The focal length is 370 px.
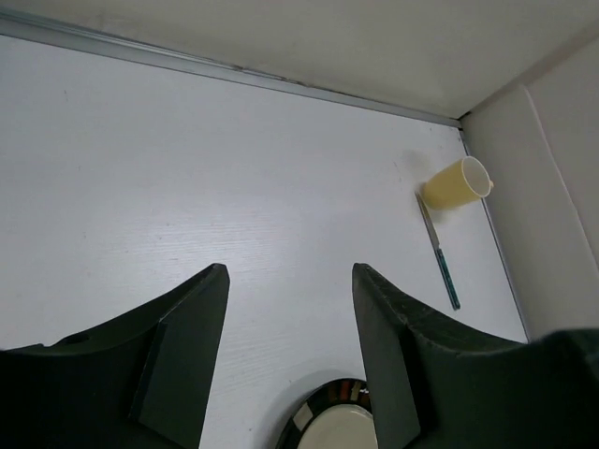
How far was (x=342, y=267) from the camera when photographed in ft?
1.812

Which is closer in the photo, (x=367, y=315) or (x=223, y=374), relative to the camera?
(x=367, y=315)

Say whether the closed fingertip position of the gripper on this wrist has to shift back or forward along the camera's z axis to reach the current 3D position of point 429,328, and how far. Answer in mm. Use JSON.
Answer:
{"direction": "back", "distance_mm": 70}

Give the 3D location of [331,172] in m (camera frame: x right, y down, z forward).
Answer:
(0.048, -0.094, 0.602)

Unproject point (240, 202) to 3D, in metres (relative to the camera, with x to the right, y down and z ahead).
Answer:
(-0.083, -0.036, 0.492)

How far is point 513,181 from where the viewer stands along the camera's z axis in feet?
2.738

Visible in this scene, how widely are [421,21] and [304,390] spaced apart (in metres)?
0.574

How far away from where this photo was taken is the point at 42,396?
4.9cm

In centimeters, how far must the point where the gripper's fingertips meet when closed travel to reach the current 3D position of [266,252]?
34.3

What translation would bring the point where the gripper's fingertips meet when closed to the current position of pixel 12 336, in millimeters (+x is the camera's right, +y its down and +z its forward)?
(-259, 81, 182)

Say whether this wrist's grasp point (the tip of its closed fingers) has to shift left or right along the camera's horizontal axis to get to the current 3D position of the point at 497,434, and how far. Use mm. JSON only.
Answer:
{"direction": "right", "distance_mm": 31}

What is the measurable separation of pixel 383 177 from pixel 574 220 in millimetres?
420

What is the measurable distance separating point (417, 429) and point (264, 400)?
400mm

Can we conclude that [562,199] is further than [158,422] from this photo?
Yes

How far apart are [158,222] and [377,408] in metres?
0.381

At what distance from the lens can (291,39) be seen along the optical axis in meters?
0.555

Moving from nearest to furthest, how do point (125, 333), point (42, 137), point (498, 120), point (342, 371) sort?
point (125, 333) → point (42, 137) → point (342, 371) → point (498, 120)

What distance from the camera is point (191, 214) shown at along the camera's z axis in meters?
0.452

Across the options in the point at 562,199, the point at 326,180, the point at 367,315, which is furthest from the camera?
the point at 562,199

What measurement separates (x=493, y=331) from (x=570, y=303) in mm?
192

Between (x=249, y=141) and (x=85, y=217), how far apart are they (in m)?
0.240

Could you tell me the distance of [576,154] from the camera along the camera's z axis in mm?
734

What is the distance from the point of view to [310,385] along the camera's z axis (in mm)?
467

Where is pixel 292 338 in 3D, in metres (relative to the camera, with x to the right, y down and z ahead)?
(-0.013, 0.141, 0.475)

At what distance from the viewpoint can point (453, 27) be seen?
0.601 m

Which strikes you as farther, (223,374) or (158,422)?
(223,374)

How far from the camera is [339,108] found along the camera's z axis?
0.672 meters
